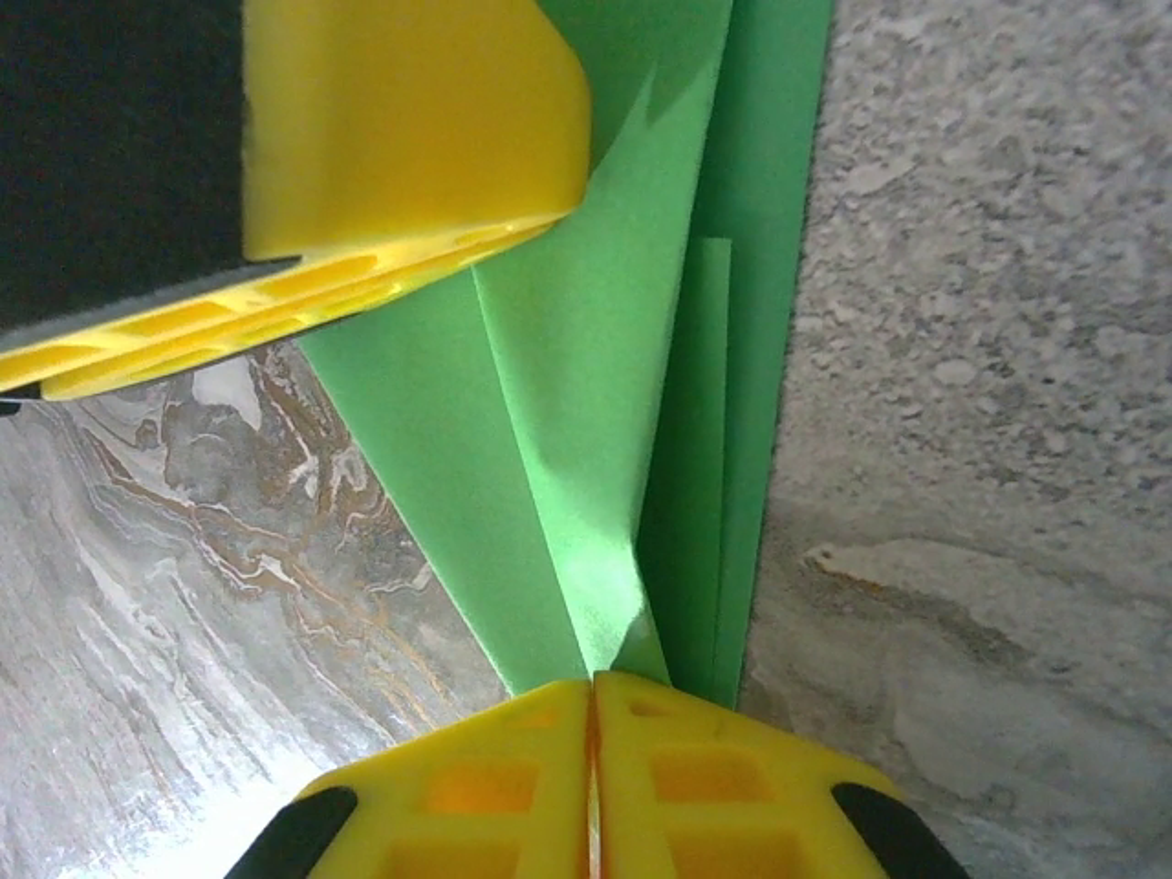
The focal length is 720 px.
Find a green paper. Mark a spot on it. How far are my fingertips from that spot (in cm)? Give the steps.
Where the fingertips would meet: pixel (596, 711), depth ≈ 9.3 cm
Green paper: pixel (685, 484), depth ≈ 8.1 cm
Ahead = object depth - fingertip depth = 8.1 - 9.3 = -1.2 cm
Right of the fingertips ≈ 1.0 cm
Down from the fingertips ≈ -3.0 cm
Straight-line distance = sqrt(ahead^2 + right^2 + down^2) = sqrt((-1.2)^2 + 1.0^2 + (-3.0)^2) = 3.4 cm
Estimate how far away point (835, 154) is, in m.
0.070
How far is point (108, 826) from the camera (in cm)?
19.7
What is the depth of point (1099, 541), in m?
0.064
